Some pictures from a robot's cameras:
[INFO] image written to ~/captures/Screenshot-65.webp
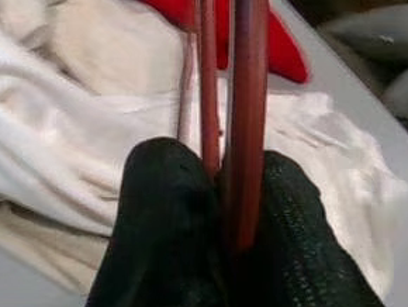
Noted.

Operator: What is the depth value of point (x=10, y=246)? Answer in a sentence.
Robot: Point (x=10, y=246) sits about 318 millimetres away.
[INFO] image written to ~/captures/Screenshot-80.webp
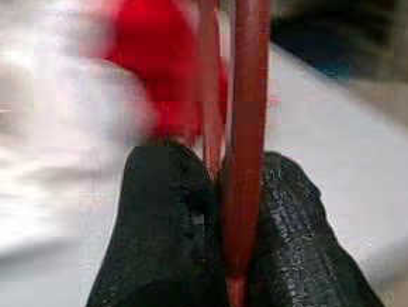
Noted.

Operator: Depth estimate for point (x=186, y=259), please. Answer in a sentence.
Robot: I'd estimate 63 millimetres.
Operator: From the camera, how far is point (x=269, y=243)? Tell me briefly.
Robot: Roughly 67 millimetres from the viewpoint.
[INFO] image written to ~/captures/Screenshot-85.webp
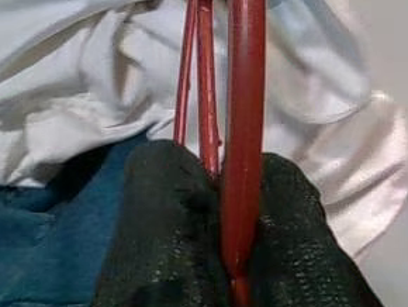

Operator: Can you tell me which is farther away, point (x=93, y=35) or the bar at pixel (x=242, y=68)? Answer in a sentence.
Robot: The farther one is point (x=93, y=35).
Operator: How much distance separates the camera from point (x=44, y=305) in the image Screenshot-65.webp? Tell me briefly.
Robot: Somewhere near 305 millimetres.
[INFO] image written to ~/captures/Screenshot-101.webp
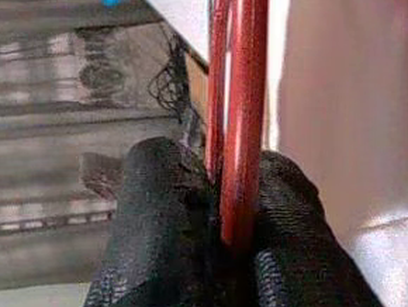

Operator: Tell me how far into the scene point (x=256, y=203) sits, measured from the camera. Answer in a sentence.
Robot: It's about 69 millimetres away.
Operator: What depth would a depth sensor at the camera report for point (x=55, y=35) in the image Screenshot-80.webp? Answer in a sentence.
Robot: That's 331 millimetres.
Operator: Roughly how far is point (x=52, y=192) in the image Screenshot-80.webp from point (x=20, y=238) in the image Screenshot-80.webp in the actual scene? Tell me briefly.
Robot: Somewhere around 38 millimetres.
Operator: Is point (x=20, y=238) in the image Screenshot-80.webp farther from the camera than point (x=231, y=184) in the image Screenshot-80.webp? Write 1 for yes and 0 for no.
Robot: 1
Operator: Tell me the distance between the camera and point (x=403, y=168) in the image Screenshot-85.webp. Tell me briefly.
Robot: Looks like 320 millimetres.
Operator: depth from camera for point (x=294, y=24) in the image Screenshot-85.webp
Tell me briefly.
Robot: Roughly 276 millimetres.
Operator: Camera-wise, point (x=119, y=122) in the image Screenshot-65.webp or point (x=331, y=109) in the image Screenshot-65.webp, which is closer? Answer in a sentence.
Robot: Point (x=119, y=122) in the image Screenshot-65.webp is in front.
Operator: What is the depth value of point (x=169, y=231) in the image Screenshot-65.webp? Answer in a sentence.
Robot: The depth is 67 millimetres.
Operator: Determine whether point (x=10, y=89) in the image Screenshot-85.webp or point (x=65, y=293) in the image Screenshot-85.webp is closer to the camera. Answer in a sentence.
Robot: Point (x=65, y=293) in the image Screenshot-85.webp is nearer the lens.
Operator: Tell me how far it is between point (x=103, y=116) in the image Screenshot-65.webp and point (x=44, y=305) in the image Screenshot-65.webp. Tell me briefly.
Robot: Estimated: 109 millimetres.
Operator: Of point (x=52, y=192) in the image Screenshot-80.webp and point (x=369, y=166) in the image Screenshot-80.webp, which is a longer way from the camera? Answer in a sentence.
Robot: It's point (x=369, y=166) in the image Screenshot-80.webp.
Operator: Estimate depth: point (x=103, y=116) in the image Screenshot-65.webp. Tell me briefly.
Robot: Roughly 332 millimetres from the viewpoint.
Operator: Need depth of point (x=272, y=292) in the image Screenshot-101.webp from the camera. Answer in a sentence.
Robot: Point (x=272, y=292) in the image Screenshot-101.webp sits about 63 millimetres away.
